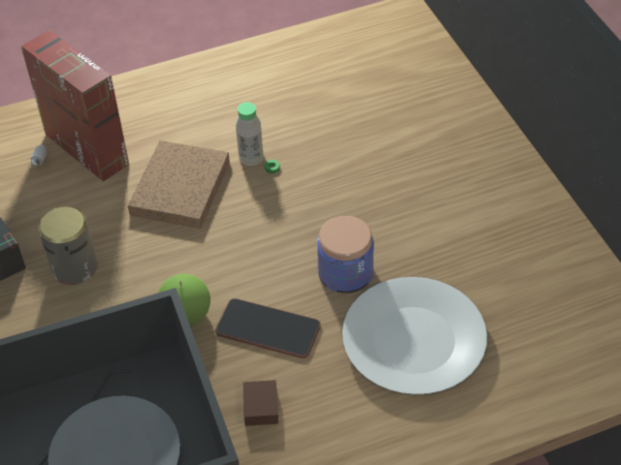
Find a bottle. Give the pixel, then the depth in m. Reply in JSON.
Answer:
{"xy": [248, 135], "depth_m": 1.964}

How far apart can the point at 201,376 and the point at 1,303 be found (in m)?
0.422

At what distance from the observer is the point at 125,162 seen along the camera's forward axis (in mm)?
2017

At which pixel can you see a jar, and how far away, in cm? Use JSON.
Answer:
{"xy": [345, 254], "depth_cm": 176.2}

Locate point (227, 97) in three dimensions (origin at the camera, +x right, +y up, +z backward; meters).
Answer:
(-0.150, 0.245, -2.133)

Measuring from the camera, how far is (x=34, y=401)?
1.715 m

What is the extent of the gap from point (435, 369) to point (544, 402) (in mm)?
164

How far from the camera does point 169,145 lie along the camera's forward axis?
202.0cm

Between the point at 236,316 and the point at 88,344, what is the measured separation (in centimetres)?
23.1

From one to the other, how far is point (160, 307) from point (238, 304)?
15.5 centimetres

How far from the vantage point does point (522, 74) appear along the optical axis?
1.984 m

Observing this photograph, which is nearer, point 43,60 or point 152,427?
point 152,427

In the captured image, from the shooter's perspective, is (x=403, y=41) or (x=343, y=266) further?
(x=403, y=41)

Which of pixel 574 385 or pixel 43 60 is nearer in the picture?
pixel 574 385

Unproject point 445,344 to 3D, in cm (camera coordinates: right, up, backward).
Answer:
(20.2, -16.7, -175.9)

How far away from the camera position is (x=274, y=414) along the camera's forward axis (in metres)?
1.664

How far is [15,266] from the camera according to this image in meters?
1.865

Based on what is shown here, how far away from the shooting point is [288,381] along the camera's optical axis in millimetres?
1729

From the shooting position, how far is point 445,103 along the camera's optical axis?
82.98 inches
